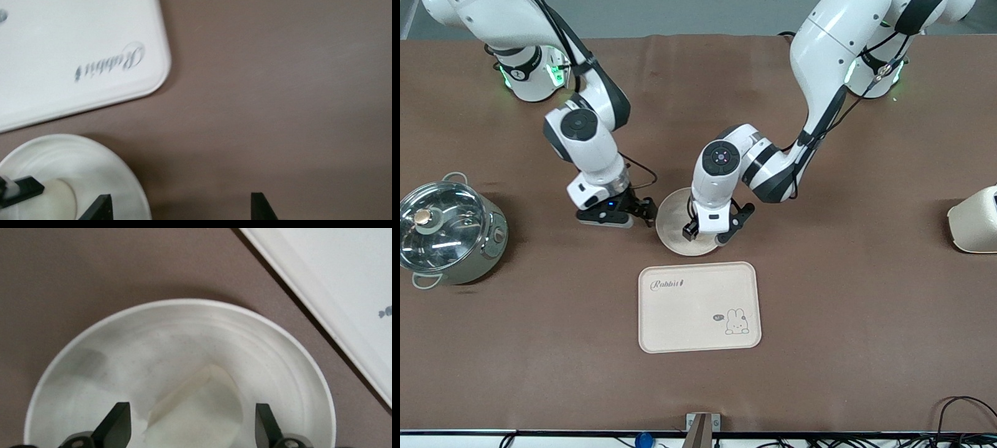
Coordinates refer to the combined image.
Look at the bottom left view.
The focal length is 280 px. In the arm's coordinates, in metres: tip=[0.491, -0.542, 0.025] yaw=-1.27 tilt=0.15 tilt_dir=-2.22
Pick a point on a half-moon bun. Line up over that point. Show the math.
Half-moon bun: at (193, 425)
Spot straight below the gripper: (191, 401)
Offset right in the image: about 0.001 m
Offset up in the image: about -0.019 m
Image right, in the arm's axes = (cos(yaw), sin(yaw)) = (cos(-1.27), sin(-1.27)) = (0.296, -0.955)
Image up, in the arm's axes = (-sin(yaw), cos(yaw)) = (0.955, 0.296)
Move = offset right * image right + offset up * image up = 0.001 * (0.296, -0.955) + (-0.019) * (0.955, 0.296) = (-0.018, -0.007) m
Target = tip + move = (0.491, -0.542) + (-0.018, -0.007) = (0.473, -0.549) m
Length of the move = sqrt((-0.018)^2 + (-0.007)^2) = 0.019 m
Lined up before the move (within 0.02 m)? 0.019 < 0.02, so yes
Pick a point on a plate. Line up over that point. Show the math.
Plate: at (71, 352)
Spot straight below the gripper: (191, 401)
Offset right in the image: about -0.066 m
Offset up in the image: about 0.046 m
Image right, in the arm's axes = (cos(yaw), sin(yaw)) = (cos(-1.27), sin(-1.27)) = (0.296, -0.955)
Image up, in the arm's axes = (-sin(yaw), cos(yaw)) = (0.955, 0.296)
Move = offset right * image right + offset up * image up = -0.066 * (0.296, -0.955) + 0.046 * (0.955, 0.296) = (0.024, 0.077) m
Target = tip + move = (0.491, -0.542) + (0.024, 0.077) = (0.515, -0.465) m
Length of the move = sqrt(0.024^2 + 0.077^2) = 0.081 m
Lined up before the move (within 0.02 m)? 0.081 >= 0.02, so no
